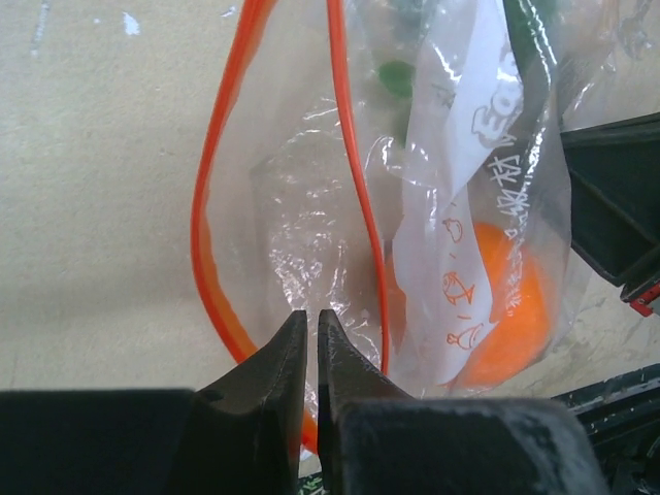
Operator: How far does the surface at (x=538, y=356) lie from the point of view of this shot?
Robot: 7.4 inches
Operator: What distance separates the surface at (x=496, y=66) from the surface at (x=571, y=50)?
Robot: 3.7 inches
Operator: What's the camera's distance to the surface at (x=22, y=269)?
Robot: 6.1 inches
